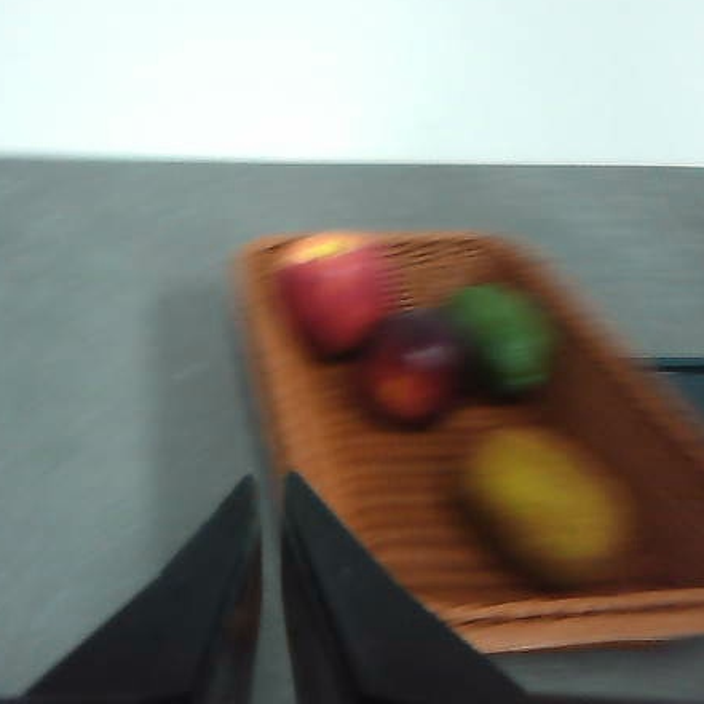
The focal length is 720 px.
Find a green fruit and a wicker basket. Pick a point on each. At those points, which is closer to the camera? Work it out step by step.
Green fruit: pixel (506, 329), depth ≈ 39.6 cm
Wicker basket: pixel (698, 572), depth ≈ 30.3 cm
Compare the depths: 30.3 < 39.6
Closer to the camera: wicker basket
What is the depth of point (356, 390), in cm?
41.9
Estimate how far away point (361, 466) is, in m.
0.371
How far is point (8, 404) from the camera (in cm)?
40.7
